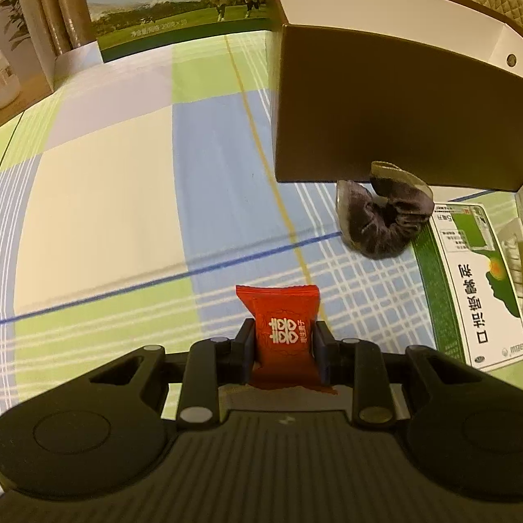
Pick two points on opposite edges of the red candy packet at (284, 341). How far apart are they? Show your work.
Physical size ≈ 4.6 cm
Edge pixels: (277, 287), (291, 386)
Size in pixels = √((291 - 277)² + (386 - 287)²) = 100 px
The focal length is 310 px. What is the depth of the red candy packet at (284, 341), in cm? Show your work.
Distance = focal length × physical size / size in pixels = 310 × 4.6 / 100 = 14.3 cm
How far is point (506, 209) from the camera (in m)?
0.23
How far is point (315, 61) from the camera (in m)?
0.13
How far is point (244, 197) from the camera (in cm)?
20.5
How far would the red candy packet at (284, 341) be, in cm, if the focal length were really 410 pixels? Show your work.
Distance = focal length × physical size / size in pixels = 410 × 4.6 / 100 = 18.9 cm
